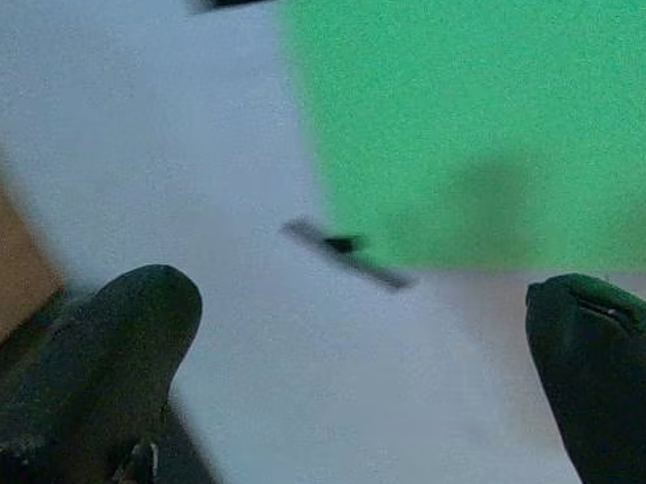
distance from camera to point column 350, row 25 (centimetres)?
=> The camera is 36.0 cm from point column 350, row 25.
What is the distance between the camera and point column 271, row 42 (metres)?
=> Its depth is about 0.381 m.
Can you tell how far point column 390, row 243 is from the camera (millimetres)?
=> Somewhere near 460 mm.
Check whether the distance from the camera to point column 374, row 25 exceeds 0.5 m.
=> no
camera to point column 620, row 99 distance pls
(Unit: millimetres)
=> It's about 344 mm away.
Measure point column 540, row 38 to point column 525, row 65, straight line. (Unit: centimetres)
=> That's roughly 1.7 cm.
